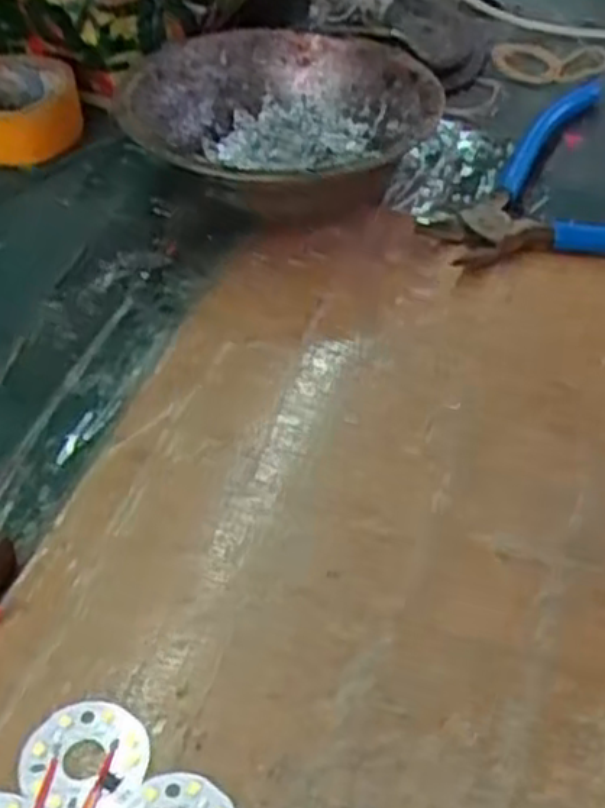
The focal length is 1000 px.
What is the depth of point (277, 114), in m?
0.390
